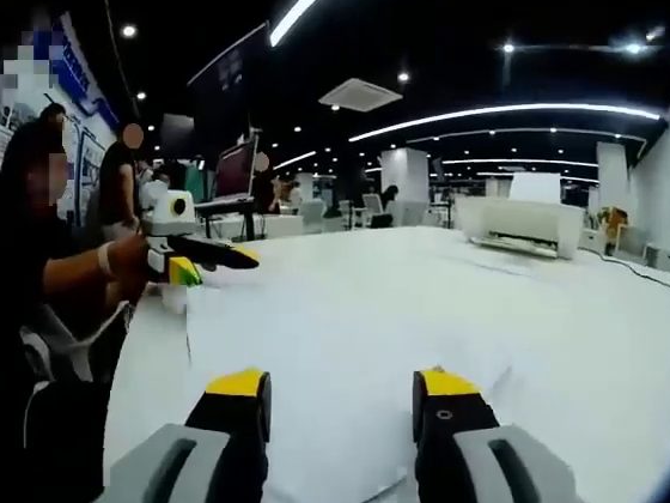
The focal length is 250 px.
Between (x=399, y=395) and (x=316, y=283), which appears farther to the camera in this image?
(x=316, y=283)

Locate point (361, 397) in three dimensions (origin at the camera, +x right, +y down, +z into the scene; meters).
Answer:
(0.016, 0.088, 0.134)

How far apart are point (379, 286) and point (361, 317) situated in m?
0.103

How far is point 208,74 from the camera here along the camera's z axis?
858mm

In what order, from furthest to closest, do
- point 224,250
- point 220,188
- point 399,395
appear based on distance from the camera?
point 220,188 → point 224,250 → point 399,395

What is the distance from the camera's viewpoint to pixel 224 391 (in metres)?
0.081

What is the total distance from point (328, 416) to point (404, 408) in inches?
1.74

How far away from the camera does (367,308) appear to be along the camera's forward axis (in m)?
0.272

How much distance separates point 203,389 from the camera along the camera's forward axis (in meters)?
0.133

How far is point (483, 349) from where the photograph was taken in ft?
0.558

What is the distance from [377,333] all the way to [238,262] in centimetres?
21.1

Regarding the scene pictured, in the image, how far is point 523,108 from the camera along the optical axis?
2656 millimetres

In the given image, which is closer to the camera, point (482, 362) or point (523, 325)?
point (482, 362)

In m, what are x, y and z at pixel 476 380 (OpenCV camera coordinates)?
(0.096, 0.087, 0.135)

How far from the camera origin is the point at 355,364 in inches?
6.65

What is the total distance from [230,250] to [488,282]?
38.9 centimetres

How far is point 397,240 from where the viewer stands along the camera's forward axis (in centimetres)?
77.5

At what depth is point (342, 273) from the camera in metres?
0.414

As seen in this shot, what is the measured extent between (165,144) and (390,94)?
9.730ft

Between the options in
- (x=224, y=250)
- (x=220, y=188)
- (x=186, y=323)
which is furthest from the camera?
(x=220, y=188)

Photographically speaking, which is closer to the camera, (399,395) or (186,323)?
(399,395)

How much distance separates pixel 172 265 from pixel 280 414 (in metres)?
0.205

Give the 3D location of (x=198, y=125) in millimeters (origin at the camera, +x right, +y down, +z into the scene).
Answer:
(-700, -649, 1032)
